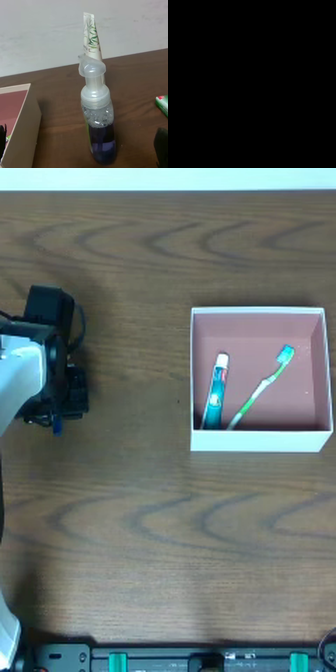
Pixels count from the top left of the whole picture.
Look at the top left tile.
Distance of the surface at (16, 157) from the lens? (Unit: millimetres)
Roughly 208 millimetres from the viewpoint.
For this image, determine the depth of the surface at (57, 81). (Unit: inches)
The depth is 20.2 inches.
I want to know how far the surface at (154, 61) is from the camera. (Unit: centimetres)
55.0 centimetres.
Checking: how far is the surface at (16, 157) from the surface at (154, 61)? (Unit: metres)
It's about 0.522 metres.
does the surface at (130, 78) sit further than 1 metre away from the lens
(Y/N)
N
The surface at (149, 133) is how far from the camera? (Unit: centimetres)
Maybe 29.4 centimetres.
